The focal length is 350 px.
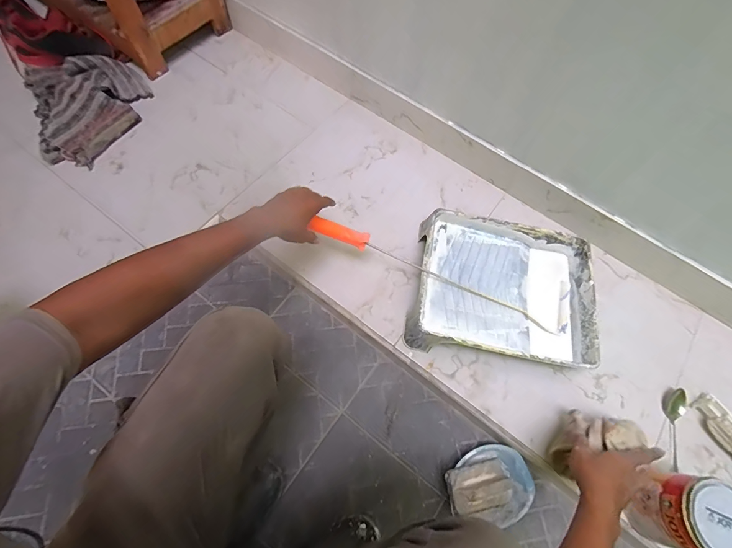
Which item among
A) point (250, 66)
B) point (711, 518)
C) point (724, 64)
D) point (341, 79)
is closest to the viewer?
point (711, 518)

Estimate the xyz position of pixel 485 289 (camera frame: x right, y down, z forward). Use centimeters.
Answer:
(24.4, 3.1, 71.6)

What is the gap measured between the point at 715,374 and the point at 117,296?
1.042 m

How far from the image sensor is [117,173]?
82.8 cm

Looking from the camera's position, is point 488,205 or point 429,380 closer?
point 429,380

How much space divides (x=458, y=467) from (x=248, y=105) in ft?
3.246

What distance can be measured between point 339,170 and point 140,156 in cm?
48.3

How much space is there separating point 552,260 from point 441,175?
33.0 cm

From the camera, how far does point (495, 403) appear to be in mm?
670

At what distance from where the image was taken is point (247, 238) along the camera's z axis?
1.559 ft

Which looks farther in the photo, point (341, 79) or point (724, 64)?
point (341, 79)

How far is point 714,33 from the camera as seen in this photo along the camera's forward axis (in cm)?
54.2

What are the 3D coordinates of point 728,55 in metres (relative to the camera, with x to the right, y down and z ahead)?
(0.566, -0.342, 0.546)

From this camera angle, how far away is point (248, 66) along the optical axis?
0.986 m

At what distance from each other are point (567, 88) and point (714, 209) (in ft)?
1.164

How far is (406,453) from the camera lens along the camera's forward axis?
68.9cm

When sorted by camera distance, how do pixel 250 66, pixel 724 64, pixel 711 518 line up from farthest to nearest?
pixel 250 66
pixel 724 64
pixel 711 518

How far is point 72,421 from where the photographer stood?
0.669 m

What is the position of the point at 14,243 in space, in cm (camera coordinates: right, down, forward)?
(-72.9, -6.4, 72.9)

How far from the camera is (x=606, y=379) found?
701 millimetres

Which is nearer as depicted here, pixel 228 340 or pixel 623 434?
pixel 228 340

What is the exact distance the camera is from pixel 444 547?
304 millimetres

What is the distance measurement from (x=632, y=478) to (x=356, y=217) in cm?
65.9
